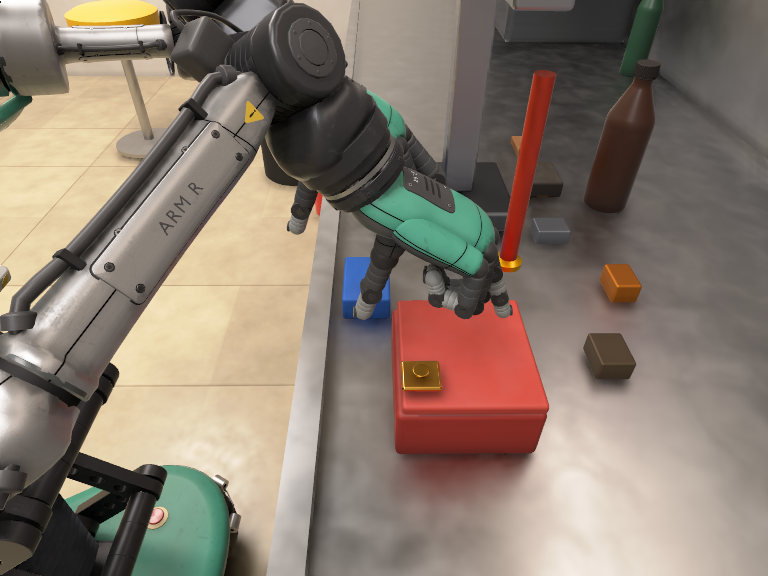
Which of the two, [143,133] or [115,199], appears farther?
[143,133]

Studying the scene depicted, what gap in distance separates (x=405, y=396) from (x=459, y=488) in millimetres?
103

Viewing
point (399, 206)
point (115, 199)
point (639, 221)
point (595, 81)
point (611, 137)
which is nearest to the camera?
point (115, 199)

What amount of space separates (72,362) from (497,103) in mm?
1197

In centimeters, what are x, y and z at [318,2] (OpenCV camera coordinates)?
(-45.3, -197.3, 360.7)

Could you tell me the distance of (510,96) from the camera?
50.08 inches

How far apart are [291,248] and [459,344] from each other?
179.7 cm

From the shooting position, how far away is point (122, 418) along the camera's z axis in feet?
5.152

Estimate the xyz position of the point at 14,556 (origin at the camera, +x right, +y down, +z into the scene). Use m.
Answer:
(-0.410, 0.298, 0.579)

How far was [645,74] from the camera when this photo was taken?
0.737m

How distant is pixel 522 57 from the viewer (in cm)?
151.3

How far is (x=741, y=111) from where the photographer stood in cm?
109.5

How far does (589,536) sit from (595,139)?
86.1cm

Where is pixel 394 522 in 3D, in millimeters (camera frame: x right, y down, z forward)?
(9, 208, 464)

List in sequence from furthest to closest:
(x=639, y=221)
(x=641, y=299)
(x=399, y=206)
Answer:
(x=639, y=221)
(x=641, y=299)
(x=399, y=206)

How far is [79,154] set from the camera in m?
2.910

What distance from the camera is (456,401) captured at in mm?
473

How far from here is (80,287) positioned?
0.696ft

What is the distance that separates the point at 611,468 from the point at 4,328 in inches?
19.84

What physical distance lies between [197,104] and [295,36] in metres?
0.061

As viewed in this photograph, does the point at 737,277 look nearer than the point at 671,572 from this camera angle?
No

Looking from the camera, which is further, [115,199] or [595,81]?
[595,81]

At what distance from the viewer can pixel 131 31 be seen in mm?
611
